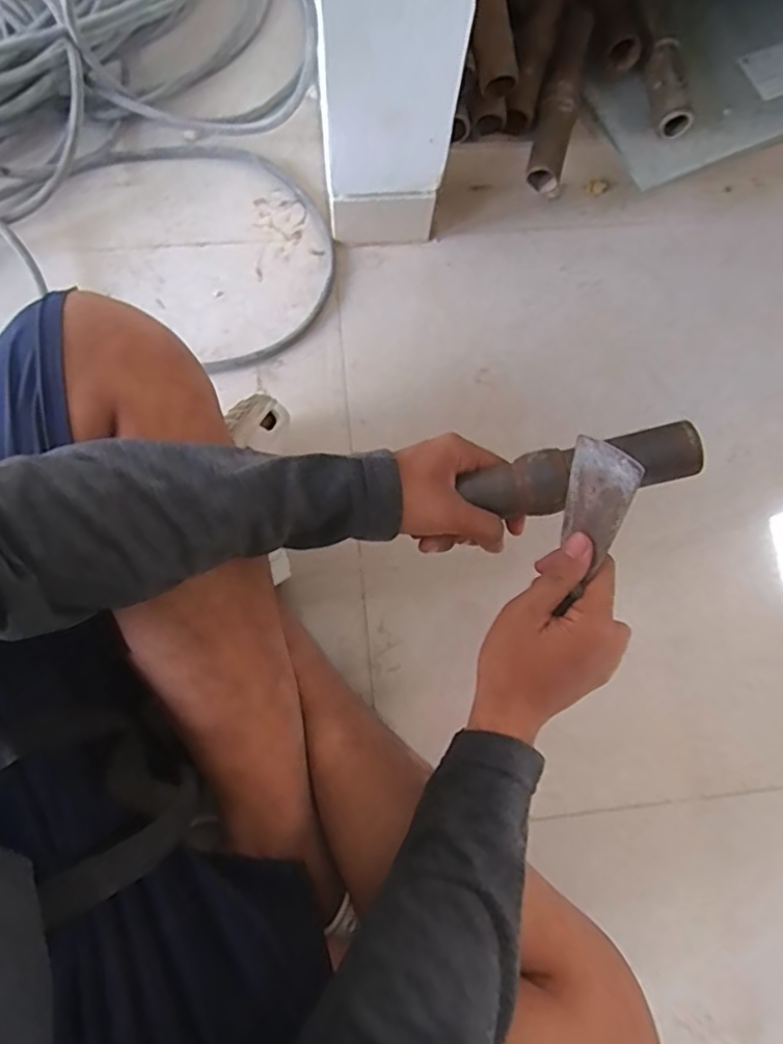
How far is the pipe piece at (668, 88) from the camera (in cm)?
58.7
